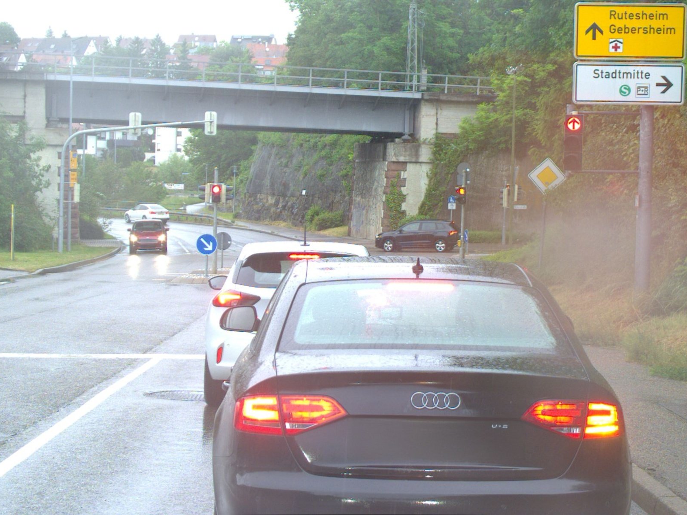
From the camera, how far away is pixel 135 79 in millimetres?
76894

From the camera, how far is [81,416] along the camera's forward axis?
39.2 ft

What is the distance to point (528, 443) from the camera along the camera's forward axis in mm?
5556

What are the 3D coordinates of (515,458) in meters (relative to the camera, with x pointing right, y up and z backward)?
(0.64, -0.74, -5.46)

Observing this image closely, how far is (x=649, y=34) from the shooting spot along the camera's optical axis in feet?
69.1

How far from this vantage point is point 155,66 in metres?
77.1

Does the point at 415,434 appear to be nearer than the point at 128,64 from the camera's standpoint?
Yes

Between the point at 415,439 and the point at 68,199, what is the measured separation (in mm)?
72899

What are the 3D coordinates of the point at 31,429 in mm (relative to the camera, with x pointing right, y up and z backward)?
(-2365, -1293, -11152)

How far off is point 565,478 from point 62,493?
3.86 meters

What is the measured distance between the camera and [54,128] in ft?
251

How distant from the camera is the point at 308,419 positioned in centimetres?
559

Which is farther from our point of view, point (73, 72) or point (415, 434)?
point (73, 72)

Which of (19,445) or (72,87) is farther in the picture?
(72,87)

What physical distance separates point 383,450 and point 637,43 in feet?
54.2

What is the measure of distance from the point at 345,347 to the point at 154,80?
72.8m

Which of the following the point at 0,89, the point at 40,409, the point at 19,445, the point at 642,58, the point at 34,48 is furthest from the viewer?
the point at 34,48

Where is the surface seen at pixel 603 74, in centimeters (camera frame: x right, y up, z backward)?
(374, 262, -2112)

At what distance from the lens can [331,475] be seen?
557cm

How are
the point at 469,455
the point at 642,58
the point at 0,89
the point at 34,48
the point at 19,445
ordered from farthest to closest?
the point at 34,48 → the point at 0,89 → the point at 642,58 → the point at 19,445 → the point at 469,455

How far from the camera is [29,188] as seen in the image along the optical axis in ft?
220

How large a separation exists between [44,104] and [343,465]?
72.9m

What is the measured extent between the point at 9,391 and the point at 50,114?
64.3m
